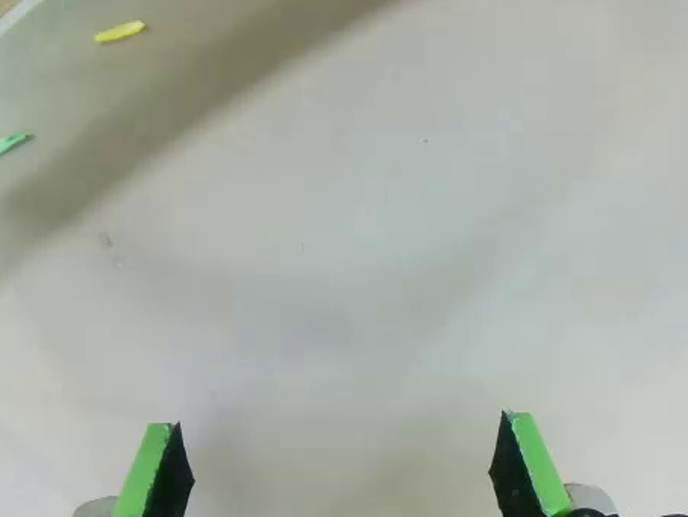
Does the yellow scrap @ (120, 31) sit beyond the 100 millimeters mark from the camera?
Yes

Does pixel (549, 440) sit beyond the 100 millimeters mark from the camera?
Yes

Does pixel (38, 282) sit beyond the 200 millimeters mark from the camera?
Yes

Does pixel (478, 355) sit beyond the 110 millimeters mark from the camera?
Yes

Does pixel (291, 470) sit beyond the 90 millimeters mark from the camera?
Yes

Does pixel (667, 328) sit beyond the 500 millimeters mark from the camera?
No

